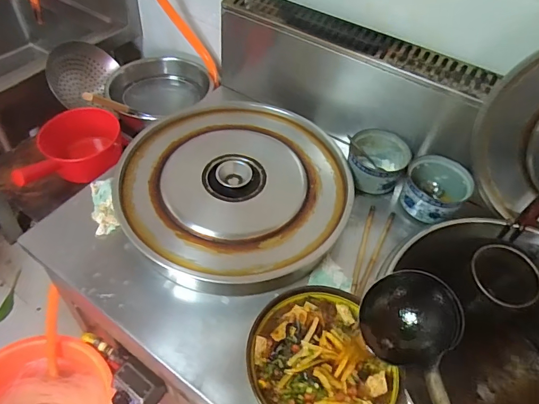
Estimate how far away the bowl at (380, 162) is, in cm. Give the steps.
Edge pixels: (379, 129), (379, 195)
Real size ~ 13.9 cm
Apparent size = 195 - 129 = 66 px
Focal length ~ 420 px
Depth = focal length * real size / apparent size = 420 * 13.9 / 66 = 88.5 cm
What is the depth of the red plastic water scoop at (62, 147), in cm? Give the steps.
Edge pixels: (11, 180), (117, 119)
Real size ~ 30.2 cm
Apparent size = sqrt((117 - 11)**2 + (180 - 119)**2) = 122 px
Depth = focal length * real size / apparent size = 420 * 30.2 / 122 = 104.0 cm
